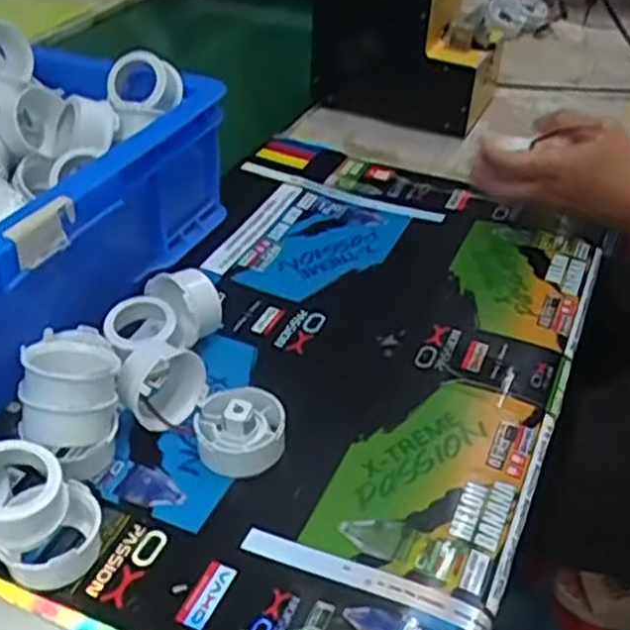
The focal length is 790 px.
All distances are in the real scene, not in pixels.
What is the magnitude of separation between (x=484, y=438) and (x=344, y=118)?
480 millimetres

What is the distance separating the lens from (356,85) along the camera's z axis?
33.56 inches

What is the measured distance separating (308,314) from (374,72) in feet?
1.189

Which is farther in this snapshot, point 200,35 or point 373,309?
point 200,35

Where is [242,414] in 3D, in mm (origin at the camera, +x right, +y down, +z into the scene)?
(-44, 60, 474)

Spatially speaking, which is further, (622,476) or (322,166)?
(322,166)

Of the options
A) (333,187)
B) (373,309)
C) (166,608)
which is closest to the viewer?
(166,608)

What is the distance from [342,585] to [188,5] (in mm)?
1124

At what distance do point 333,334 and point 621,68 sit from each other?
1.669 feet

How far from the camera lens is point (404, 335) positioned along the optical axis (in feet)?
1.865

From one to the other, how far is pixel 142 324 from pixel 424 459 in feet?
0.758

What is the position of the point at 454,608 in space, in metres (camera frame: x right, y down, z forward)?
(0.072, 0.151, 0.399)

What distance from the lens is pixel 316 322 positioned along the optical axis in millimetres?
590

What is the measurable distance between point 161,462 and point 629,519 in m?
0.465

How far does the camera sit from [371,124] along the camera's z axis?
2.791ft

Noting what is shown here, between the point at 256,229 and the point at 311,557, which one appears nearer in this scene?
the point at 311,557

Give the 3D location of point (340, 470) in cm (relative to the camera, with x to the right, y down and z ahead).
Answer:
(1.5, 9.4, 47.4)

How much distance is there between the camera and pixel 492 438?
0.490m

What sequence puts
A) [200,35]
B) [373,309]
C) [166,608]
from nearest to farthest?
1. [166,608]
2. [373,309]
3. [200,35]

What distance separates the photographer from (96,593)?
16.23 inches

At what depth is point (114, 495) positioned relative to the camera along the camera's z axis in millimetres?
461

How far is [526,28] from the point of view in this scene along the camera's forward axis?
3.661 feet

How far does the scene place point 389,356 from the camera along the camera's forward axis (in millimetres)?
558
